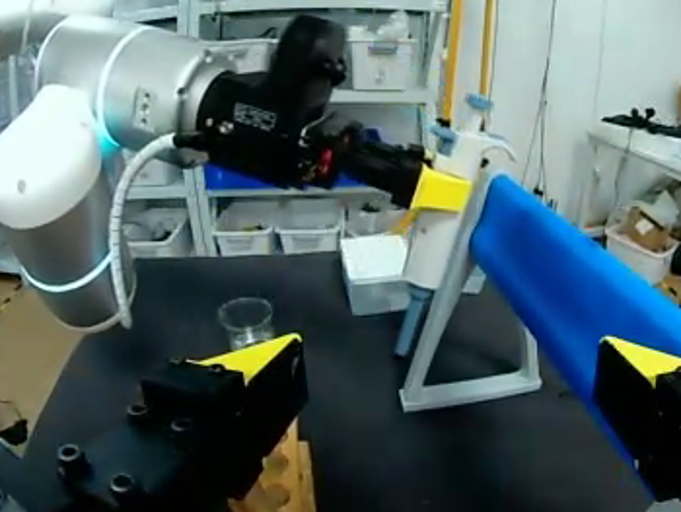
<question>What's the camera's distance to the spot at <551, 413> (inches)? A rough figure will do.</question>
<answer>16 in.</answer>
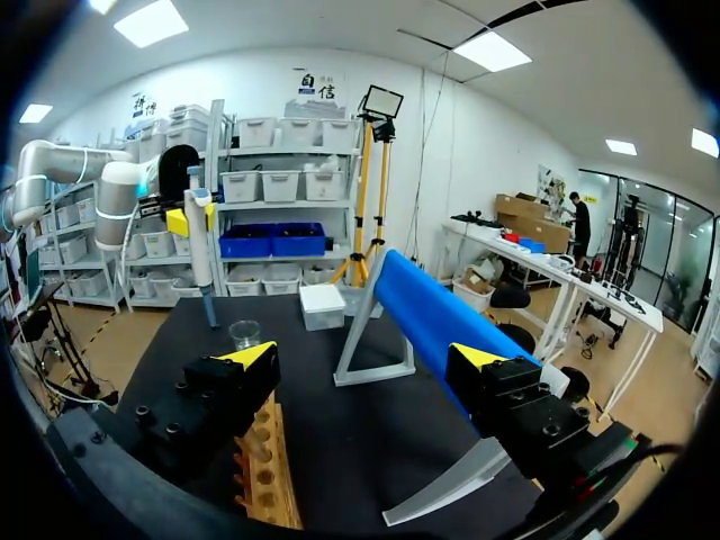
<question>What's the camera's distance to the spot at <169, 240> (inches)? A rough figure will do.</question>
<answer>60 in.</answer>
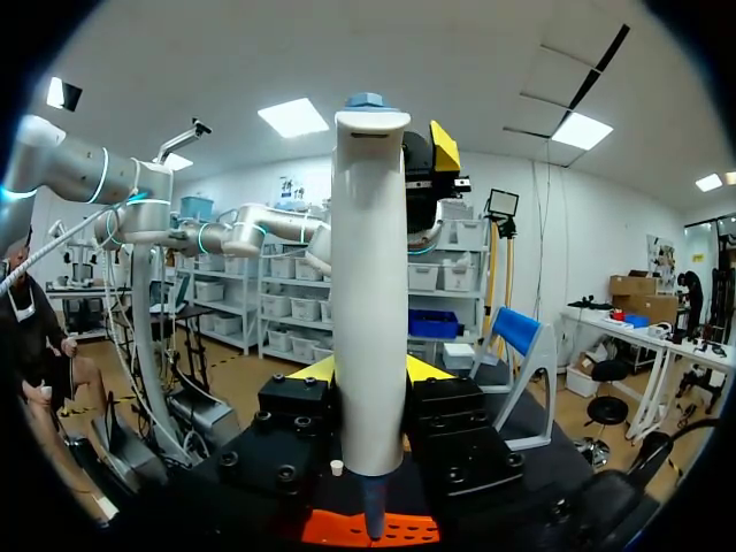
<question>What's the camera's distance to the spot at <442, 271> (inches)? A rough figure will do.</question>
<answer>84 in.</answer>
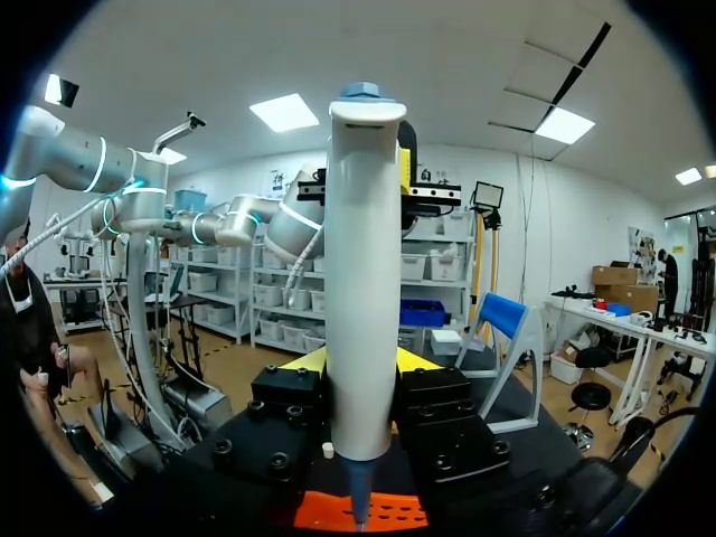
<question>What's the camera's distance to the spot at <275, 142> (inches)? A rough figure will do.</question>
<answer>109 in.</answer>
